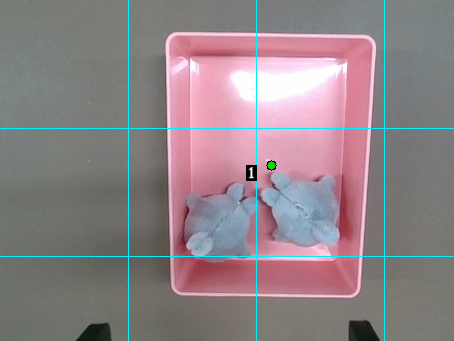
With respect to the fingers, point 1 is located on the right.
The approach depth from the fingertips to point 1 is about 42.7 centimetres.
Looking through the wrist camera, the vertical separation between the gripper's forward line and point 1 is 3.5 centimetres up.
